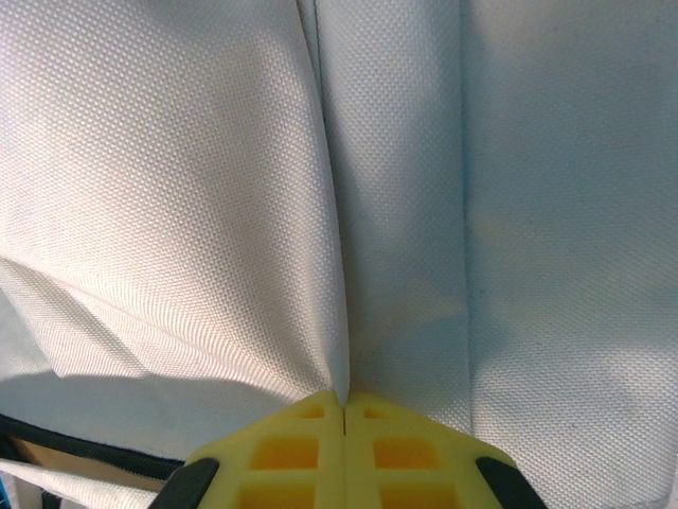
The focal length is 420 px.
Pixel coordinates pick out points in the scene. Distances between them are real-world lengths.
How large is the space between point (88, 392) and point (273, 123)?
0.11 m

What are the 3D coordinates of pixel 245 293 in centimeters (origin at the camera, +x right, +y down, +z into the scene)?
(-2.1, 0.8, 9.2)

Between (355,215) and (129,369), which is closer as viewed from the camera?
(355,215)

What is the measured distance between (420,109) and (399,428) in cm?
6.1

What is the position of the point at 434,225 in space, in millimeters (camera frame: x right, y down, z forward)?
(20, -7, 89)

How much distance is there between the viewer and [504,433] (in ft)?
0.31

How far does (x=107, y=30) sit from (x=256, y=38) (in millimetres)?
27

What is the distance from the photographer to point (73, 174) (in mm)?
89

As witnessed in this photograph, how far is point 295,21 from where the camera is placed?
8.0cm

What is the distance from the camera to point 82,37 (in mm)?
77

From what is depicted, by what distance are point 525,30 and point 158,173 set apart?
7.6 cm

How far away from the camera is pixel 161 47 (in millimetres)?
77

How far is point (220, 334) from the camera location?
0.10 meters

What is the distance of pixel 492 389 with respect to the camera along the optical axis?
95 millimetres

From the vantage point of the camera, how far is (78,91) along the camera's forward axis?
80 millimetres

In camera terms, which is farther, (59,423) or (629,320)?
(59,423)

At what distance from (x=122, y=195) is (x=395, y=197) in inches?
2.29

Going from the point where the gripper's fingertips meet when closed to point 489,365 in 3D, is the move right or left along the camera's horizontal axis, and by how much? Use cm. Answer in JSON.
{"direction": "right", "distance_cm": 3.3}

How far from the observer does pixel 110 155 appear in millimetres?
85

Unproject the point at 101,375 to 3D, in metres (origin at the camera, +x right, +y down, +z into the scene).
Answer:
(-0.075, 0.037, 0.129)

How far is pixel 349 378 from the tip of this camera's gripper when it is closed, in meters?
0.008

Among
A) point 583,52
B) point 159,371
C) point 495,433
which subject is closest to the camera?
point 583,52

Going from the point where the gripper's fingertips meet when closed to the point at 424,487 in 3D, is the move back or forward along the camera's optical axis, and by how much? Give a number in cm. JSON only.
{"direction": "back", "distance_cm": 3.5}

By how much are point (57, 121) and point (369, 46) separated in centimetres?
6.5

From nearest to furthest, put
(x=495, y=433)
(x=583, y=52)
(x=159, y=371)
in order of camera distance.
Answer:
(x=583, y=52)
(x=495, y=433)
(x=159, y=371)

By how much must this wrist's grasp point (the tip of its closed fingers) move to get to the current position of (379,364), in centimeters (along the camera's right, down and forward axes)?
(0.8, -1.0, 0.5)

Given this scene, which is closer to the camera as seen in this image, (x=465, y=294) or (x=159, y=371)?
(x=465, y=294)
